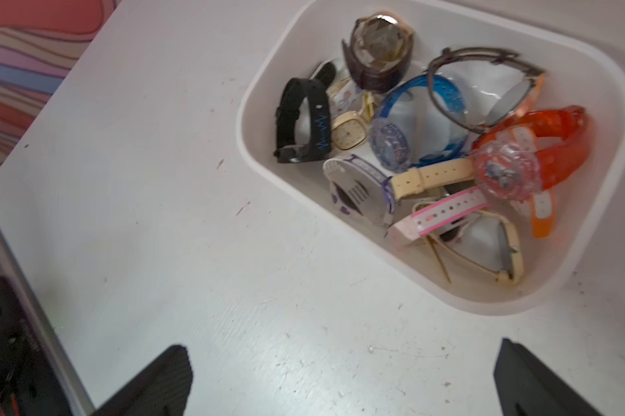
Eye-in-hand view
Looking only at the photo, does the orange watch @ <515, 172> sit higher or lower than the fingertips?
Higher.
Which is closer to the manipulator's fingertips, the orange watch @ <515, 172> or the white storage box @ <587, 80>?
The orange watch.
